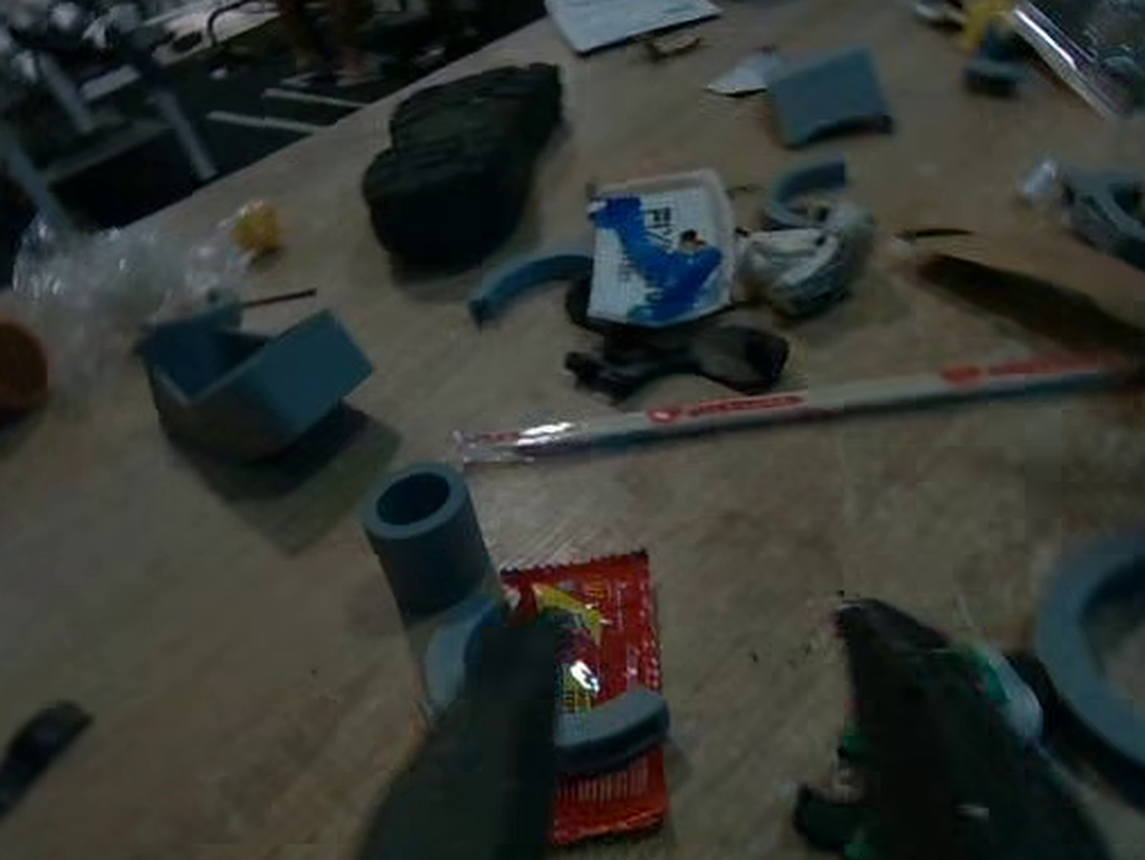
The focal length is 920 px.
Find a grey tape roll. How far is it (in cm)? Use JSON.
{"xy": [417, 517], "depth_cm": 24.3}
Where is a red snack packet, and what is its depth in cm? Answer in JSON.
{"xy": [618, 802], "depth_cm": 18.8}
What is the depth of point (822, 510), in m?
0.239
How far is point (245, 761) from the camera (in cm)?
21.8
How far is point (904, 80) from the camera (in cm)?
44.5
